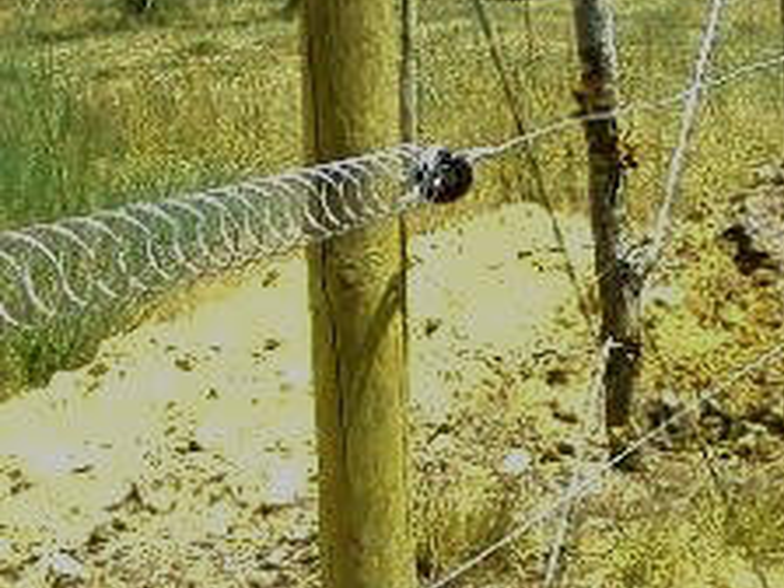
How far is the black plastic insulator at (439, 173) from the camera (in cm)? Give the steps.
Edges: (412, 176), (474, 176)
Physical size ≈ 7.2 cm
Size in pixels = 474 − 412 = 62 px
Focal length ≈ 2340 px
Distance = focal length × physical size ÷ size in pixels = 2340 × 7.2 ÷ 62 = 271.7 cm
